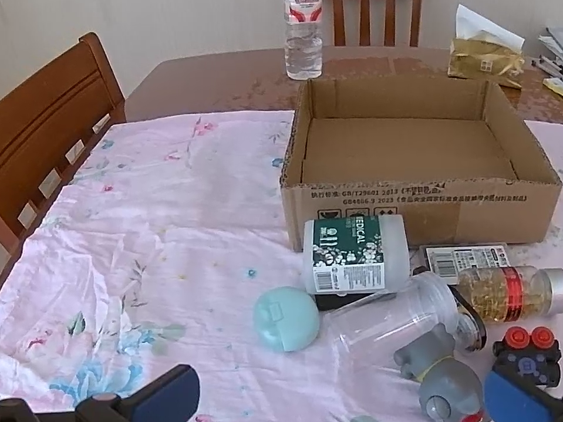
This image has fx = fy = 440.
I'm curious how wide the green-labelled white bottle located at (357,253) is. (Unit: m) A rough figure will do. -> Close to 0.08 m.
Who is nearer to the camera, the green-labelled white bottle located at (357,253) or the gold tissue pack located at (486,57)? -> Should be the green-labelled white bottle.
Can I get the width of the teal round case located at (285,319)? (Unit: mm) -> Something like 52 mm.
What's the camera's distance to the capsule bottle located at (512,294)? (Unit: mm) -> The depth is 321 mm.
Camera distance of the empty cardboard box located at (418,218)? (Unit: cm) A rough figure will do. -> About 38 cm from the camera.
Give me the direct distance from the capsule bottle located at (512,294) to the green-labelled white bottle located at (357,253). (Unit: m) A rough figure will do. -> roughly 0.13 m
